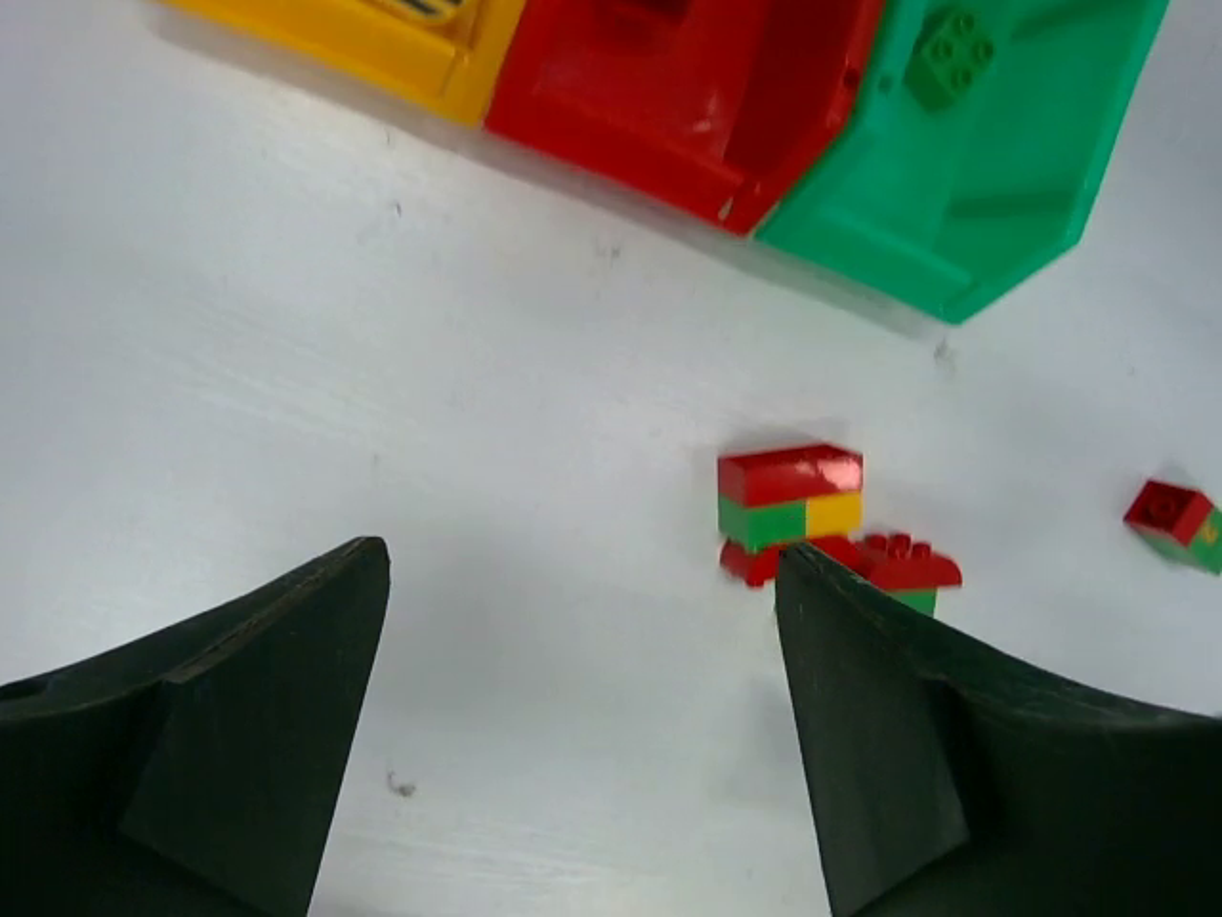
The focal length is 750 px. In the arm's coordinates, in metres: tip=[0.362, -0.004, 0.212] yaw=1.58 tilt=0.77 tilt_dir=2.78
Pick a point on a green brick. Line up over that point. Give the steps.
Green brick: pixel (949, 54)
Going straight down, the gripper lands at: (442, 433)
Gap right in the picture ~ 0.224 m
Gap up in the picture ~ 0.170 m
Picture right, in the arm's axes = (cos(yaw), sin(yaw)) = (cos(1.58), sin(1.58)) = (-0.009, 1.000)
Picture up, in the arm's axes = (-sin(yaw), cos(yaw)) = (-1.000, -0.009)
Move = gap right * picture right + gap up * picture up = 0.224 * (-0.009, 1.000) + 0.170 * (-1.000, -0.009) = (-0.172, 0.222) m
Target = tip + move = (0.362, -0.004) + (-0.172, 0.222) = (0.190, 0.218) m
Distance to move = sqrt((-0.172)**2 + 0.222**2) = 0.281 m
Already lined up (within 0.02 m)? 0.281 >= 0.02, so no
